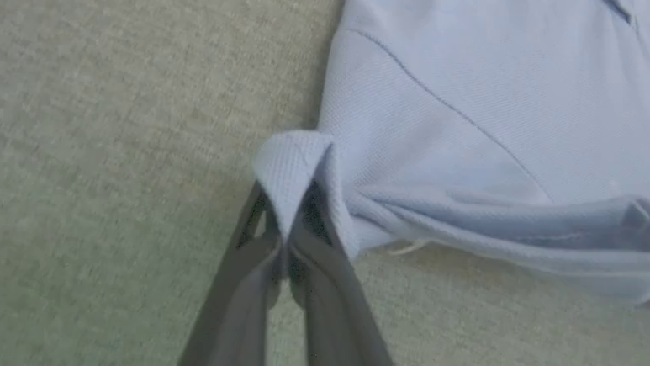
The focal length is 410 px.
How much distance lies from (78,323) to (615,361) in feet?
0.715

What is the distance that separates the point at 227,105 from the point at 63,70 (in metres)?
0.047

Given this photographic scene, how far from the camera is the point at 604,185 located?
22.2 centimetres

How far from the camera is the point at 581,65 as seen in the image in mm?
226

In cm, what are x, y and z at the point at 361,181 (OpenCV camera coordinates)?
(1.2, -0.1, 14.3)

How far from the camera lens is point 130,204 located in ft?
0.353

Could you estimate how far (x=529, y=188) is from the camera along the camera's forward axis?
19.2 centimetres

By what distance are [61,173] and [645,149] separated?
0.285 metres

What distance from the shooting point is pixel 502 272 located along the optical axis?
172 mm

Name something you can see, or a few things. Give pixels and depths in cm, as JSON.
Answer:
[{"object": "sleeve cuff", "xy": [298, 167], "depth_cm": 9.4}]

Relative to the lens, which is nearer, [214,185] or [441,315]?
[214,185]

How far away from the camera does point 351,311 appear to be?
0.228 feet

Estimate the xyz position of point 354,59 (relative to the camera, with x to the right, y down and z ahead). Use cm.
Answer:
(1.0, -4.4, 14.6)

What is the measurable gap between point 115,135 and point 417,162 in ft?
0.346

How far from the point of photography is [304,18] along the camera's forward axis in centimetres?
14.5

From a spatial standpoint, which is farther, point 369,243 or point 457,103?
point 457,103

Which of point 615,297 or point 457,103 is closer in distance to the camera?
point 457,103

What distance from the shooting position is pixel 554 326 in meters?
0.181
